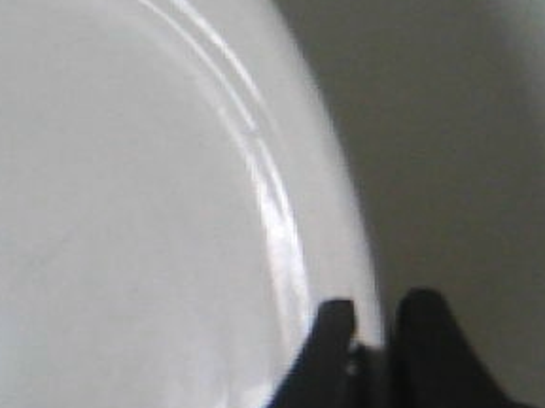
the spot at pixel column 468, row 206 depth from viewpoint:
17.2 cm
Euclidean the spot at pixel column 158, row 371–the spot at pixel column 182, row 201:
2.6 cm
front-most of the spot at pixel column 265, row 165, the spot at pixel column 337, row 348:
the spot at pixel column 337, row 348
